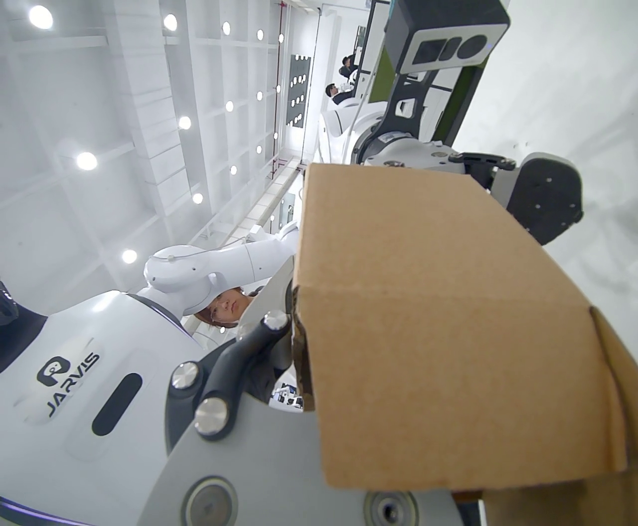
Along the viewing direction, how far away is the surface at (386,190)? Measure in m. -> 0.10 m from the camera.
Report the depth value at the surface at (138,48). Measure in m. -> 3.23 m.
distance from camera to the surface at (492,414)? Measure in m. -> Its depth is about 0.05 m.
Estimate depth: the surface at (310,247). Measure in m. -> Maybe 0.07 m.
